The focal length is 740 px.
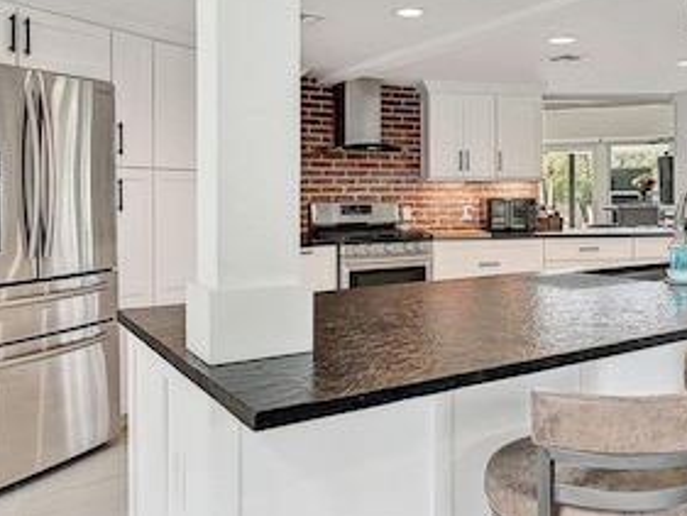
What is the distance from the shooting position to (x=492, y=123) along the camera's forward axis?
618 centimetres

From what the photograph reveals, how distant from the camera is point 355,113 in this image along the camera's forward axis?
5680mm

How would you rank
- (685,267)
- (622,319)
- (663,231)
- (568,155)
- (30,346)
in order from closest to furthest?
(622,319), (685,267), (30,346), (663,231), (568,155)

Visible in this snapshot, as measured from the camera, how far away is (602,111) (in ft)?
25.1

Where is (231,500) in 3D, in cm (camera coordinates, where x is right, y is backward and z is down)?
(-20, -152, 46)

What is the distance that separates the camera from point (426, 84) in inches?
238

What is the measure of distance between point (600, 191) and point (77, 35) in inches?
231

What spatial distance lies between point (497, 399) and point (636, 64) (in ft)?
13.7

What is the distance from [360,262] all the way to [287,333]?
3970 mm

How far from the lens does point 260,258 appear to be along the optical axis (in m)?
1.57

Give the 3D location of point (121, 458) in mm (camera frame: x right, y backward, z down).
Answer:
(-1007, -3798, 924)

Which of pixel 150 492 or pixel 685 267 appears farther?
pixel 685 267

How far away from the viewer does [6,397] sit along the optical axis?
135 inches

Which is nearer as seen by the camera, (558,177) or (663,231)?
(663,231)

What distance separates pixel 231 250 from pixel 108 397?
104 inches

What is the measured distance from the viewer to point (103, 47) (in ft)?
12.8

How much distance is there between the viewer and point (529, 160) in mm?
6281

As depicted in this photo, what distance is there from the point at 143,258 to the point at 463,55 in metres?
2.41

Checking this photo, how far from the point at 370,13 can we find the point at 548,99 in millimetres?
3579

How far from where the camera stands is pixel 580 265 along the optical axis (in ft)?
20.0

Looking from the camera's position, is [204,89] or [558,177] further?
[558,177]

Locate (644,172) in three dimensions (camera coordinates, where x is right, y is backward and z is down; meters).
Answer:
(3.31, -7.63, -0.93)

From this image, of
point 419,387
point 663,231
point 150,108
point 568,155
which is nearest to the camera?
point 419,387
